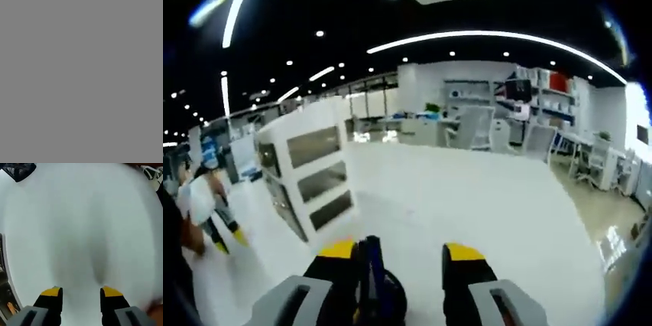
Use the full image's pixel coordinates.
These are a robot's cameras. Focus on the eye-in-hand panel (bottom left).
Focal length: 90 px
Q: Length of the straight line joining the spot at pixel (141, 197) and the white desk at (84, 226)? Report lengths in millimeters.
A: 146 millimeters
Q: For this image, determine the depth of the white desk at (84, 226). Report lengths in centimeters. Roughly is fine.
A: 13 centimeters
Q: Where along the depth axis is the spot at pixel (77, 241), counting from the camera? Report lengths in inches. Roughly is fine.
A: 5 inches
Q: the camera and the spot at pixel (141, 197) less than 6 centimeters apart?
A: Nope
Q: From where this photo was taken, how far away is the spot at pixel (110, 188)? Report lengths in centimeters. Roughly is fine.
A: 13 centimeters
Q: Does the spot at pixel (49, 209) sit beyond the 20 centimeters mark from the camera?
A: Nope
